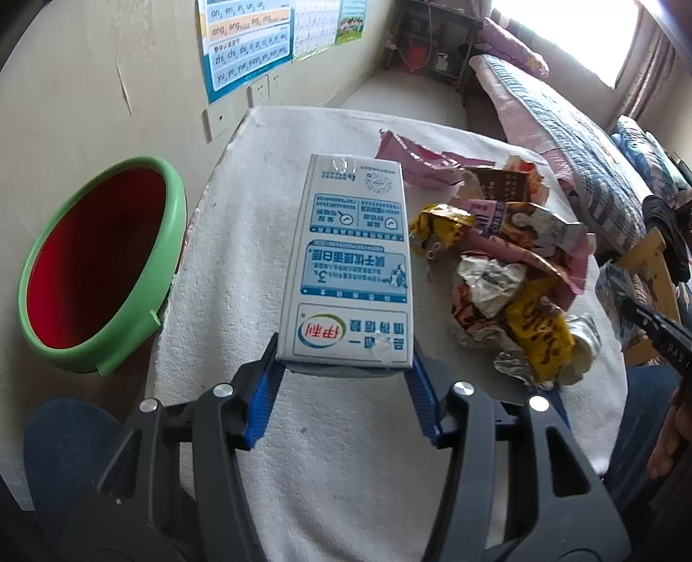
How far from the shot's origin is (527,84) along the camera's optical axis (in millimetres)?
737

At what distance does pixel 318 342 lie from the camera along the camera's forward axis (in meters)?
0.091

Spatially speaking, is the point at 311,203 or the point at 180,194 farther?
the point at 180,194

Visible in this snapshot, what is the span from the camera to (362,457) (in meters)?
0.144

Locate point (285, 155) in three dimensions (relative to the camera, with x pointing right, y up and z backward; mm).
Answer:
(-67, 133, -279)

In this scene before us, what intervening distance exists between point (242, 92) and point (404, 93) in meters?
1.358

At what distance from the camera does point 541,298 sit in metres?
0.150

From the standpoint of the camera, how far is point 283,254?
213 millimetres

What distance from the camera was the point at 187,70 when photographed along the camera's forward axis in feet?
1.102

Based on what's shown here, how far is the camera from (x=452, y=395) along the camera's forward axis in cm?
7.1

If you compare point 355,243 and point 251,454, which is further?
point 251,454

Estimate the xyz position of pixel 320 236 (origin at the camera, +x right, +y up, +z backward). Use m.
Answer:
(-0.010, 0.015, -0.110)

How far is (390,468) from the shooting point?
141 mm

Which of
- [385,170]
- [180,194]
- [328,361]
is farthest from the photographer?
[180,194]

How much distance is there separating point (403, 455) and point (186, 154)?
0.630m

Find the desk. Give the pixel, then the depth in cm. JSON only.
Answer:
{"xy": [241, 225], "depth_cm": 22.2}

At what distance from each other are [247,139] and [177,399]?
292mm

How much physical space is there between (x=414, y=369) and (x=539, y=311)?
0.402ft
